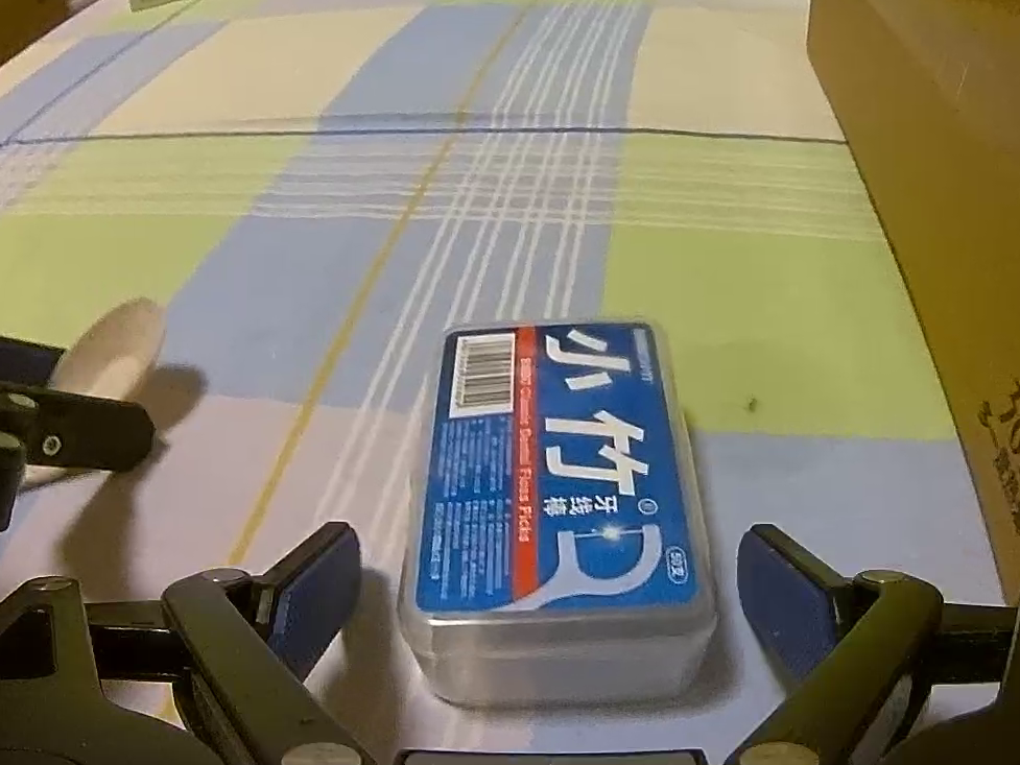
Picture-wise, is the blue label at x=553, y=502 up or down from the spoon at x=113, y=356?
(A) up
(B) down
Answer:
B
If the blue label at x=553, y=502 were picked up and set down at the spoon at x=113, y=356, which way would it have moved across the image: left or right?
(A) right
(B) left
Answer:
B
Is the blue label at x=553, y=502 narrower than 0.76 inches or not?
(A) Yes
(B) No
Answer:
B
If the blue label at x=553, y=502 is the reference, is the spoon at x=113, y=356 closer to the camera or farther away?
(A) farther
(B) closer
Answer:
A
